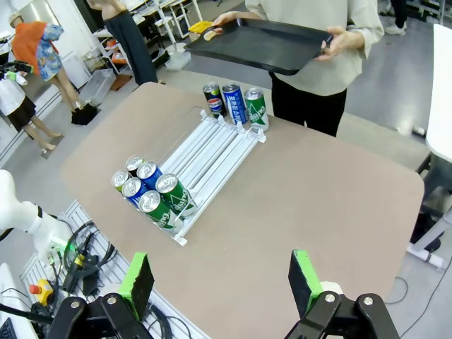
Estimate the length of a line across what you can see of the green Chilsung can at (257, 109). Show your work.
Real span ≈ 5.1 cm
Opposite edges: (248, 111), (266, 108)
Apparent span = sqrt((266 - 248)^2 + (111 - 108)^2) = 18 px
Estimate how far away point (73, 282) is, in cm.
75.8
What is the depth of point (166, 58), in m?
2.893
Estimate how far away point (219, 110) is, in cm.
79.5
